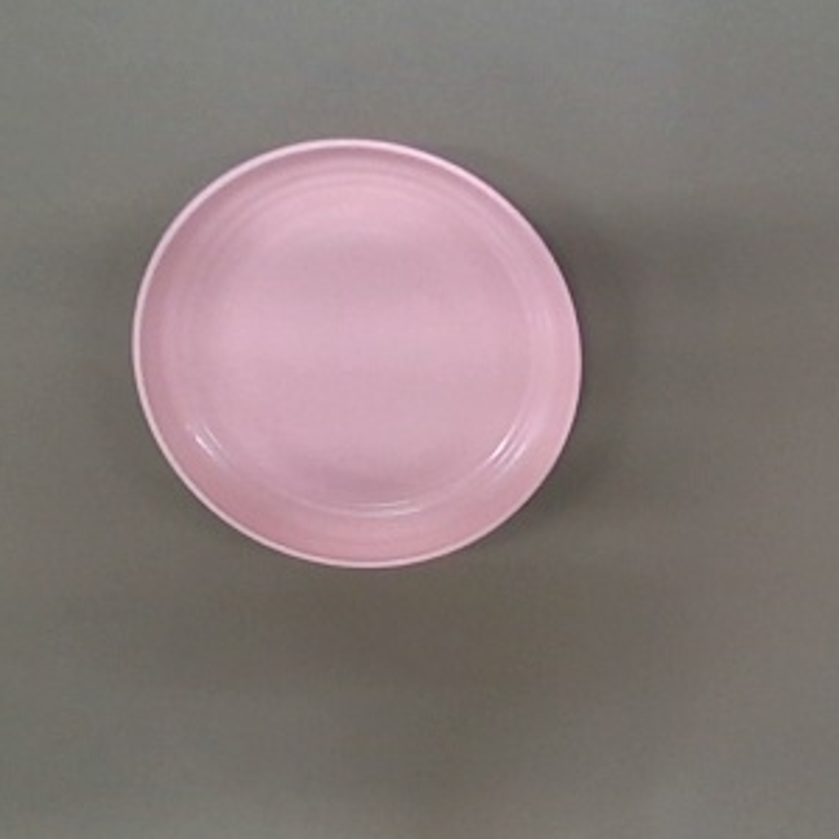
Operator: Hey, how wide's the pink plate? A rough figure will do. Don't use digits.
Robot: One hundred ninety-six millimetres.
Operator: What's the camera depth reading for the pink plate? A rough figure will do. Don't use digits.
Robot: Five hundred millimetres.
